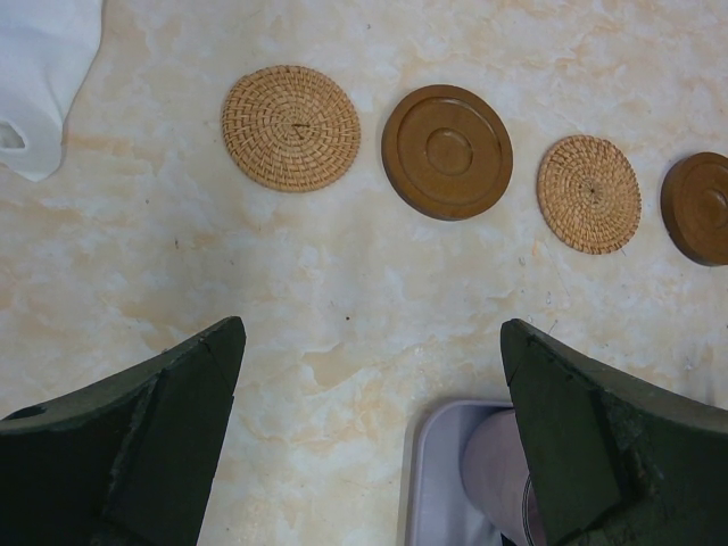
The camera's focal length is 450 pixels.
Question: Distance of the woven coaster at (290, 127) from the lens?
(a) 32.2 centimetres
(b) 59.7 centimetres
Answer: (a) 32.2 centimetres

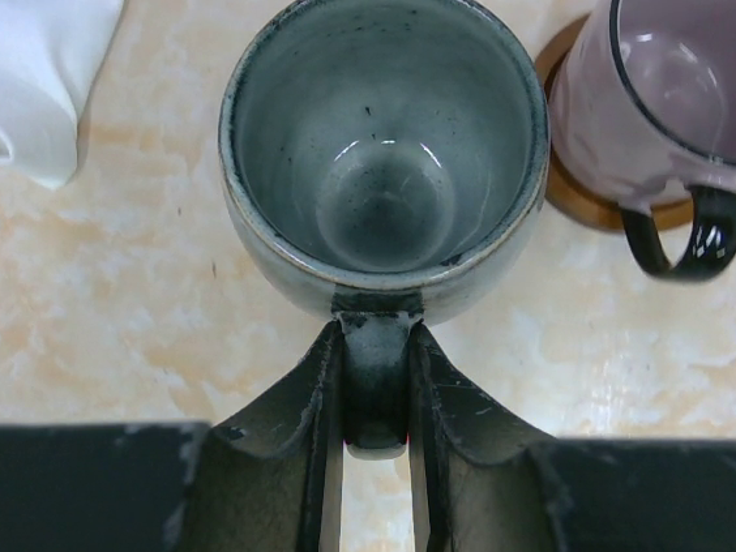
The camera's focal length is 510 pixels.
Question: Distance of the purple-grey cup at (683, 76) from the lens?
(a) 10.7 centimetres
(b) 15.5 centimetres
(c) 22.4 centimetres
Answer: (c) 22.4 centimetres

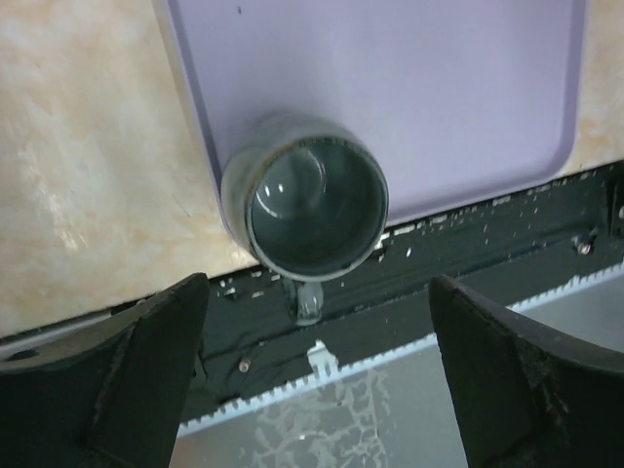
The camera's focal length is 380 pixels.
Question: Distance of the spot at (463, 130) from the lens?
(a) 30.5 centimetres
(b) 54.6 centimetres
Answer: (a) 30.5 centimetres

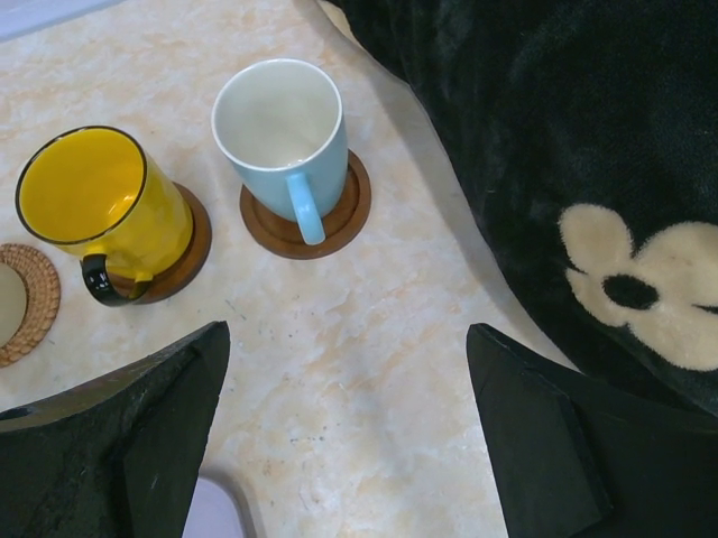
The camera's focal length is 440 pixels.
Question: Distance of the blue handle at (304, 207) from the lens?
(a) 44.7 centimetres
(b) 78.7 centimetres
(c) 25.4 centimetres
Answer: (c) 25.4 centimetres

